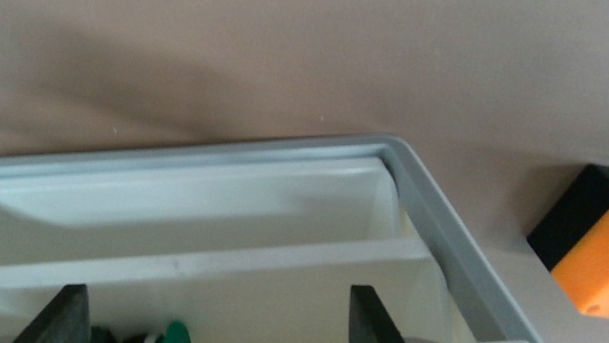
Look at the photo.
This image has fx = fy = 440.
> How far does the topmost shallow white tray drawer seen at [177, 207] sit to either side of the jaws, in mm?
left: 33
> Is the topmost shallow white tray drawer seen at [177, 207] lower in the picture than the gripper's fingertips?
no
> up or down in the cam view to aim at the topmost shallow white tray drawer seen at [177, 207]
up
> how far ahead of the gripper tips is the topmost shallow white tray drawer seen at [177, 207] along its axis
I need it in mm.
111
